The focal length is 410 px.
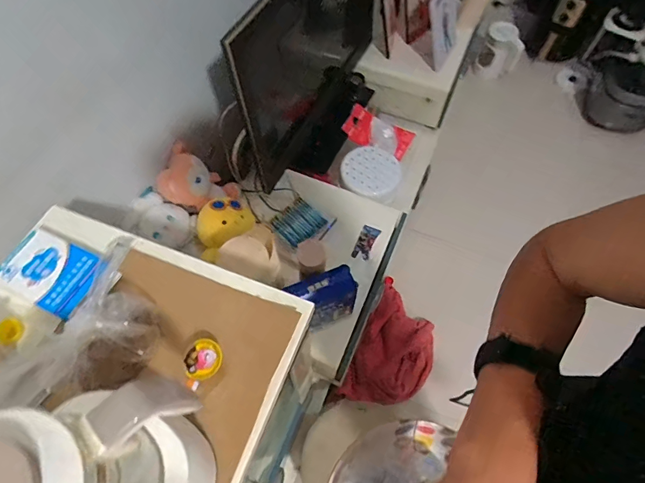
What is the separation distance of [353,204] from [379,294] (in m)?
0.272

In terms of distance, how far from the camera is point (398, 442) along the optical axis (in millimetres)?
406

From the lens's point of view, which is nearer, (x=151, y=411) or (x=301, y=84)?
(x=151, y=411)

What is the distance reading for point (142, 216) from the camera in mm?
983

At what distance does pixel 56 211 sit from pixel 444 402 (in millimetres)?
1156

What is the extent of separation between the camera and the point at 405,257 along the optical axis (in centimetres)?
135.8

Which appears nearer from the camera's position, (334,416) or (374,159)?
(334,416)

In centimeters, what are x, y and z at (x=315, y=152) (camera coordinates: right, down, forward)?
(-2.3, -30.6, 140.4)

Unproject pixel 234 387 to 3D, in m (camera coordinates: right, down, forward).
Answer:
(-0.108, 0.181, 0.505)

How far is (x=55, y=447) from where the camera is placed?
269 millimetres

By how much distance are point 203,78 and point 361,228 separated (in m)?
0.597

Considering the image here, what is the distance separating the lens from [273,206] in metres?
1.171

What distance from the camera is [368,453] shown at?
372 mm

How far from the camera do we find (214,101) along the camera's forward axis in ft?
3.797

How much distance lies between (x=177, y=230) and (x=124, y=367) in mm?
590

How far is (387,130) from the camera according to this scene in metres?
1.316

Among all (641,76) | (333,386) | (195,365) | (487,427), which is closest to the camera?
(487,427)

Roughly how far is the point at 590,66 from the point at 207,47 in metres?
1.689

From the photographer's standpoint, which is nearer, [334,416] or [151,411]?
[151,411]

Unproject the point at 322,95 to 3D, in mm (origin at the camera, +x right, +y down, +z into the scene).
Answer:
(1, -503, 1411)

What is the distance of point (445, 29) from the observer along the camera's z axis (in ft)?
4.585

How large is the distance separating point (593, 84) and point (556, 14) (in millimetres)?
367

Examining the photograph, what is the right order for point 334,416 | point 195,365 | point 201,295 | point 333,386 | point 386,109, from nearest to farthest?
point 195,365, point 201,295, point 334,416, point 333,386, point 386,109
